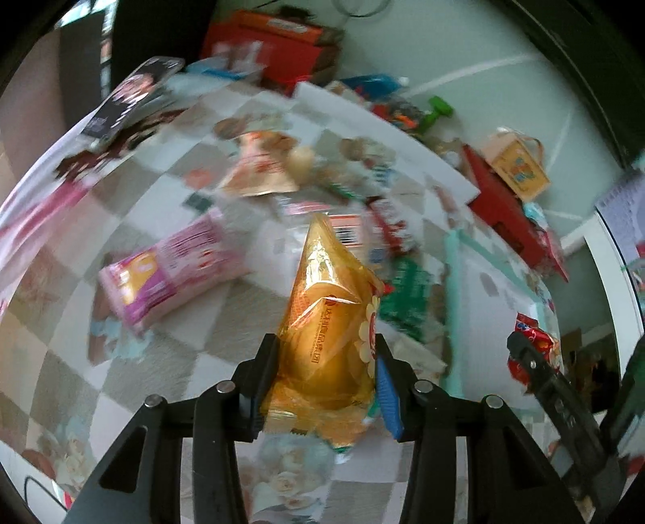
Input: Is the spot at pixel (467, 167) nearer to the camera than the spot at pixel (135, 341), or the other way round?
Output: the spot at pixel (135, 341)
Input: Is the spot at pixel (270, 127) nearer to the camera than the spot at pixel (382, 376), or the other way round?
Output: the spot at pixel (382, 376)
Input: Is the spot at pixel (208, 232) nearer to the camera than the spot at pixel (317, 412), or the other way round?
Output: the spot at pixel (317, 412)
Input: Not the pixel distance, the real one: how far is the spot at pixel (382, 376) from the spot at pixel (270, 127)? Report lengths in centimeters.
Output: 32.6 centimeters
